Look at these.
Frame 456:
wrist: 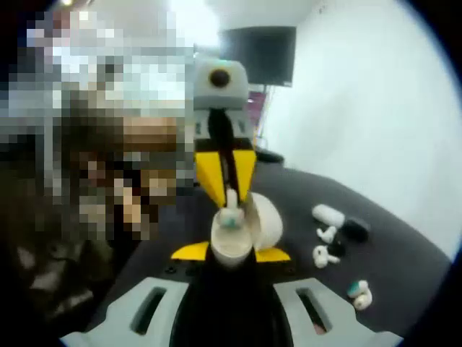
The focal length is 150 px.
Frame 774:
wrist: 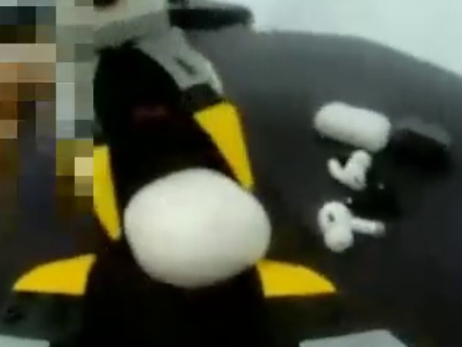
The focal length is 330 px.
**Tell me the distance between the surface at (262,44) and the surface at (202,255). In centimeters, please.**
53.7

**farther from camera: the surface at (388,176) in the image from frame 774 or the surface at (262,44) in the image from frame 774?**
surface at (262,44) in the image from frame 774

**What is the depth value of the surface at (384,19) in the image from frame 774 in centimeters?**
64.3

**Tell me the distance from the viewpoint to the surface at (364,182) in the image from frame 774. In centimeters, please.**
18.4

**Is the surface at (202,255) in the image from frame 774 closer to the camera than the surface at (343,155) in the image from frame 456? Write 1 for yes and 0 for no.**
1

